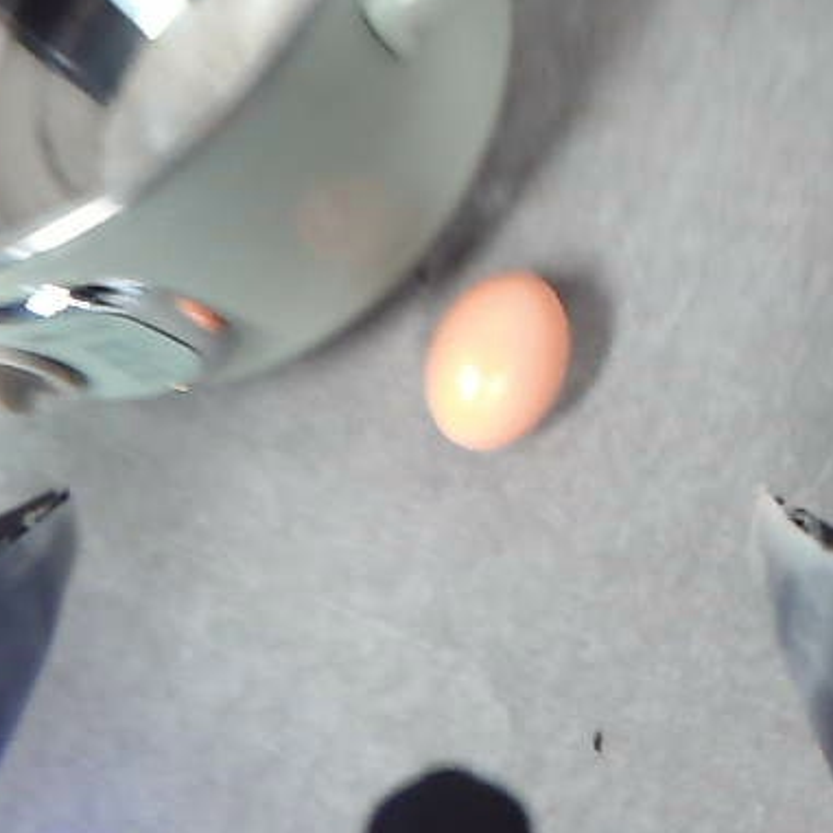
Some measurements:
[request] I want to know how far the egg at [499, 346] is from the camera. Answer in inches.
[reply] 11.9
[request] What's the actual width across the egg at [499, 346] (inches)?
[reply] 1.7
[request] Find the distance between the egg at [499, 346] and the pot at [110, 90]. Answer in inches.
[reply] 8.4
